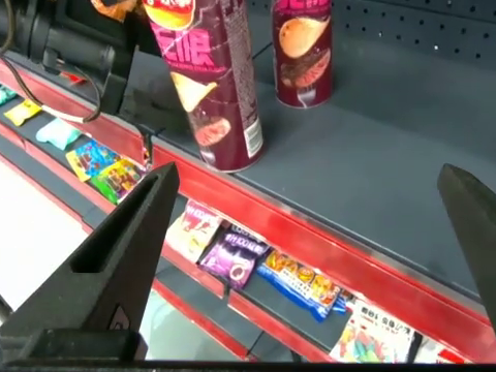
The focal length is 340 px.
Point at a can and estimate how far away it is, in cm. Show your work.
Location: (297, 83)
Opposite edges: (274, 54), (331, 53)
Size in the image = √((331 − 274)² + (54 − 53)²) = 57 px
True size ≈ 5.7 cm
Distance from the camera = focal length × true size ÷ size in the image = 340 × 5.7 ÷ 57 = 34.0 cm
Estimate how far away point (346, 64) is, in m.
0.436
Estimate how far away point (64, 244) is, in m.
1.422
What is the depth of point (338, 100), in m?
0.389
